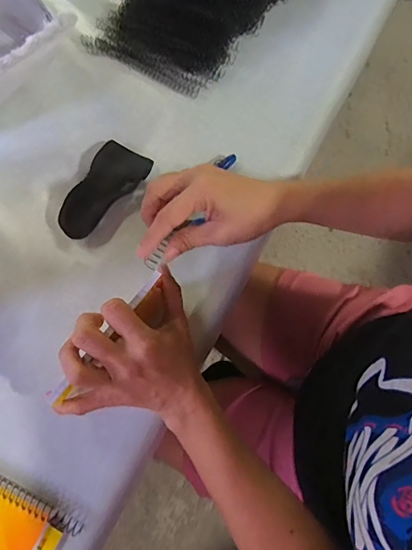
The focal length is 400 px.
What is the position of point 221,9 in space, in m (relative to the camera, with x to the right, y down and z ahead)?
(0.019, -0.312, 0.473)

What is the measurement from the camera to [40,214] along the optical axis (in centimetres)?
43.2

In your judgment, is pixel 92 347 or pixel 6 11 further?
pixel 6 11

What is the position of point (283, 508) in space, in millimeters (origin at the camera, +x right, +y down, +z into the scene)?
(65, 196, 337)

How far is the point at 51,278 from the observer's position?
41.4cm

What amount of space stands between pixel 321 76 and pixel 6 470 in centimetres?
55.0

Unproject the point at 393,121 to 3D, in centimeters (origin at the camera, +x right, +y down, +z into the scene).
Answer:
(67.2, -54.7, 143.5)

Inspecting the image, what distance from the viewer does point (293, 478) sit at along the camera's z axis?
18.33 inches

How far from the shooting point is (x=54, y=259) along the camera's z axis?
0.418m

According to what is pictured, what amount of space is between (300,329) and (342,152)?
1056mm

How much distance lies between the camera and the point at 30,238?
1.395 feet

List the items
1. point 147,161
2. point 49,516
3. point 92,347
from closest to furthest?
point 92,347 < point 49,516 < point 147,161

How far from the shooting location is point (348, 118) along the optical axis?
56.58 inches

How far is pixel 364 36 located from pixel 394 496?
22.06 inches

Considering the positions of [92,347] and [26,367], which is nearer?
[92,347]

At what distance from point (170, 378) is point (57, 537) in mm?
168

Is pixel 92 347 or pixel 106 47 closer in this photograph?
pixel 92 347

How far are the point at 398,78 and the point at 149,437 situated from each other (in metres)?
1.598

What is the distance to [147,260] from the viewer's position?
343mm

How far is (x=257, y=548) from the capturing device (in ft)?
1.072

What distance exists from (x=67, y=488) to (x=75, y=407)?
8.4 cm

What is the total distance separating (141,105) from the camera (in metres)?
0.476

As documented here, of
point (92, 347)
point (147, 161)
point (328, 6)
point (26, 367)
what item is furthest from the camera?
point (328, 6)
